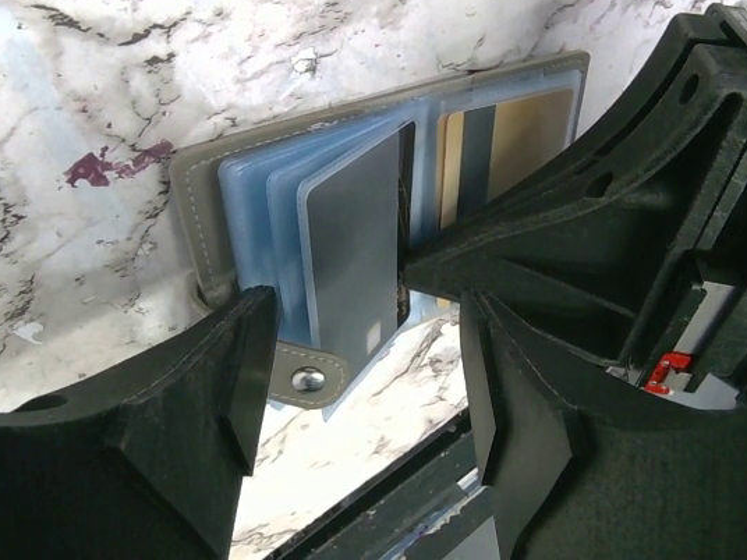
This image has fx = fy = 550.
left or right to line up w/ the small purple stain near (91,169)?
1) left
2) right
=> 1
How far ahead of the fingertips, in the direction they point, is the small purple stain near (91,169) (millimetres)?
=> 14 mm
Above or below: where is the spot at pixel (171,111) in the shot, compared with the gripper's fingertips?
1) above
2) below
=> 1
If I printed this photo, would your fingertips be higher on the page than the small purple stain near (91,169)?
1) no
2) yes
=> 1
